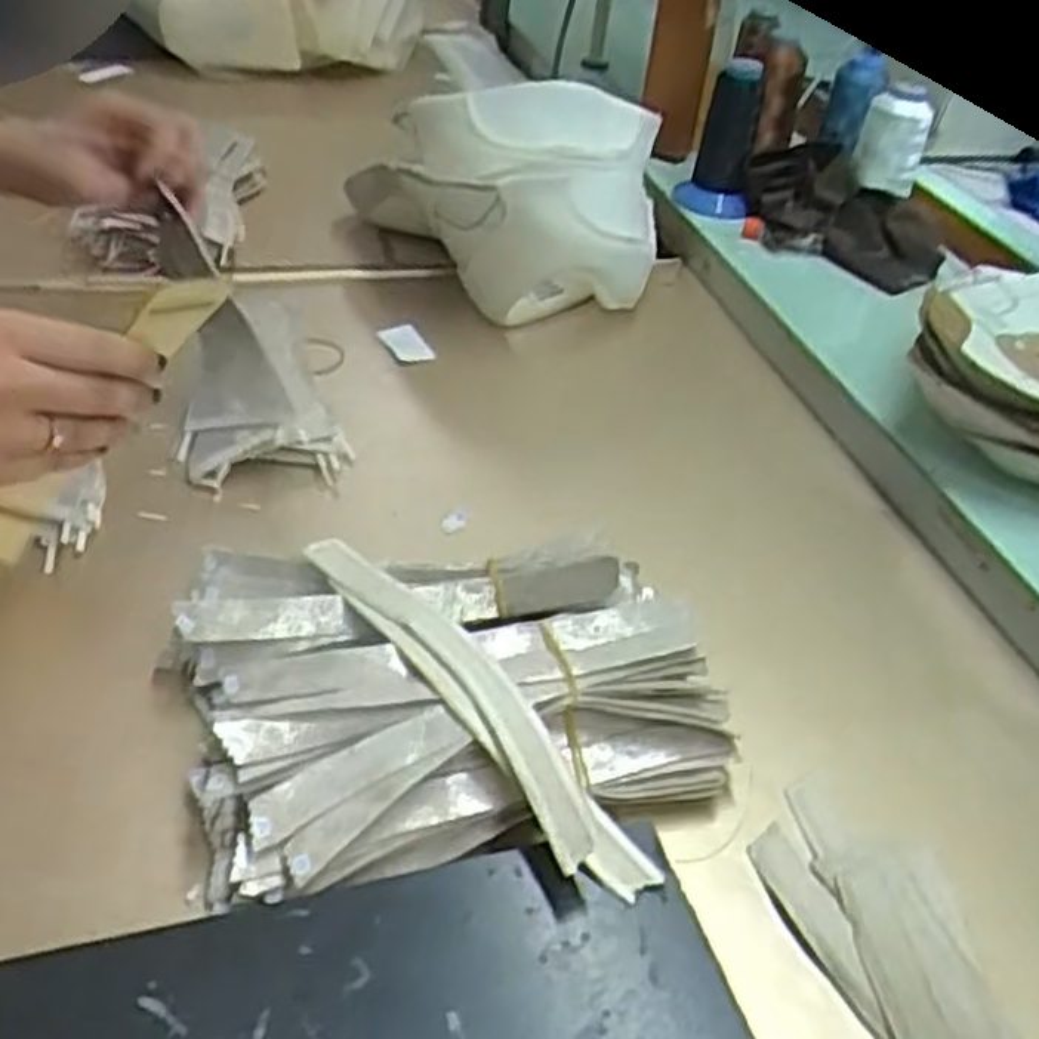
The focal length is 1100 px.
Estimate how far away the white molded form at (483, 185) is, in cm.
79.3
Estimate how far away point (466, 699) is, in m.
0.436
